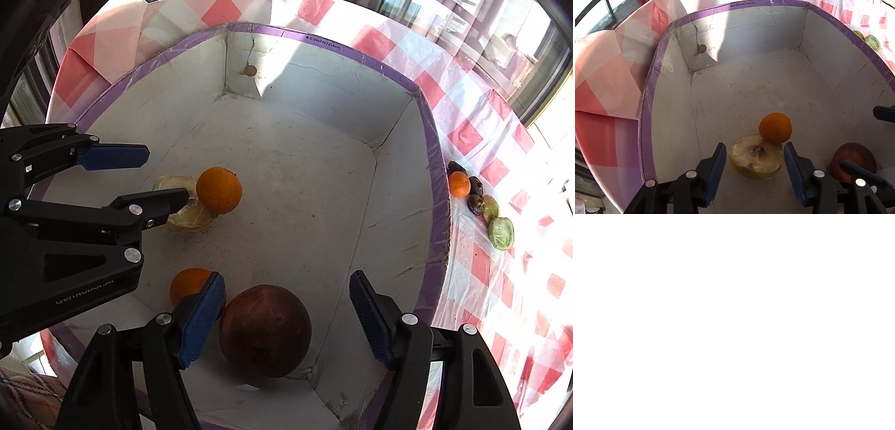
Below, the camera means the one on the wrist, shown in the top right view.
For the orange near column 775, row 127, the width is 3.6 cm.
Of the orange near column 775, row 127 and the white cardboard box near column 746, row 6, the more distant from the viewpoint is the white cardboard box.
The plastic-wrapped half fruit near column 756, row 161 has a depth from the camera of 14.5 cm.
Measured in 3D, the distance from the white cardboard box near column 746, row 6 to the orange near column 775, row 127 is 19.7 cm.
